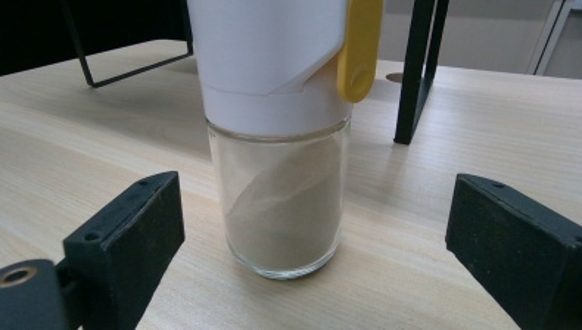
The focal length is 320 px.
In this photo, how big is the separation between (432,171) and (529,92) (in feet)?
1.047

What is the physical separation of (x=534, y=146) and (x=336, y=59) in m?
0.338

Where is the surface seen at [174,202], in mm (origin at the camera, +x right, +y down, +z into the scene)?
(-34, 11, 93)

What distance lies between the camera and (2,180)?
0.317m

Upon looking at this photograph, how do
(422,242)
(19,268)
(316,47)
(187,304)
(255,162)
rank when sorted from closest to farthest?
(19,268), (316,47), (255,162), (187,304), (422,242)

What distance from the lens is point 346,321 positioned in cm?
18.9

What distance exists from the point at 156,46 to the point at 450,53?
1.094 meters

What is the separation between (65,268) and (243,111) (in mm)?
101

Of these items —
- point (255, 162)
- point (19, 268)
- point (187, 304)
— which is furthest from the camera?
point (187, 304)

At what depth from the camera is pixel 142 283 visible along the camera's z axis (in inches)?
2.95

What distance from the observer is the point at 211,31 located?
13.7cm

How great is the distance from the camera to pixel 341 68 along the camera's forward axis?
0.432 feet

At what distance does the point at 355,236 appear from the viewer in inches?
9.77

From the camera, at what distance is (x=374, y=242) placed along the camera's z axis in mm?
242

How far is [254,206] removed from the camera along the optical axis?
182 mm

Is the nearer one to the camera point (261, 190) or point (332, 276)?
point (261, 190)

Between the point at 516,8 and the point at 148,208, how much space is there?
1426 mm

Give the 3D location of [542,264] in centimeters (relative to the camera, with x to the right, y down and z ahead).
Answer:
(5.4, 2.1, 7.0)

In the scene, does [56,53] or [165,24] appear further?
[165,24]

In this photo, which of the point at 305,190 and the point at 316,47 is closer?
the point at 316,47

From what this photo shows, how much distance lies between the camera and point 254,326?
18.6 centimetres

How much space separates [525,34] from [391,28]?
46.9 cm

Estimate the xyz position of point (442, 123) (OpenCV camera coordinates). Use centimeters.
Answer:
(19.6, -5.4, 41.7)
